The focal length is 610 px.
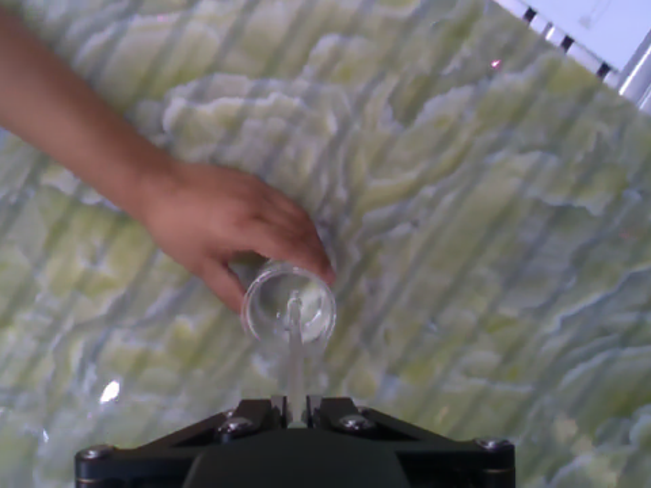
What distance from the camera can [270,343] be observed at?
544 millimetres

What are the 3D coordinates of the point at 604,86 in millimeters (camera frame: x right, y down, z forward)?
(236, -134, 529)

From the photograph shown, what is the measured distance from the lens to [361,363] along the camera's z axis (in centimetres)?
55.7

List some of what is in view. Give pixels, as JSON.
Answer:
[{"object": "beaker", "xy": [290, 304]}, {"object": "rod", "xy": [294, 354]}]

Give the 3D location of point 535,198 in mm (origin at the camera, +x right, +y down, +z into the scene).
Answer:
(183, -40, 542)

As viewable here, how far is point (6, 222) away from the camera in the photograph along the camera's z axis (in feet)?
1.704

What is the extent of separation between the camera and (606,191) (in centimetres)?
54.4

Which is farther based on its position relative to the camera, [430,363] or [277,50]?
[430,363]

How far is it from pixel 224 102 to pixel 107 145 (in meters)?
0.107

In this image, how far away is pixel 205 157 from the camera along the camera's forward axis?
0.520 m

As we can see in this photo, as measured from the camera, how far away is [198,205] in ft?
1.510

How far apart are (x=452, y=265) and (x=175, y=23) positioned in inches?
12.30

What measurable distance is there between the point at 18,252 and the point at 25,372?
10.8 cm

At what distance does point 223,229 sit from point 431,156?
0.638 ft

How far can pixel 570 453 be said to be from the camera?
0.582 metres

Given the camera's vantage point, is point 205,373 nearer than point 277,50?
No

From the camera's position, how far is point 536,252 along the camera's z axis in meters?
0.550
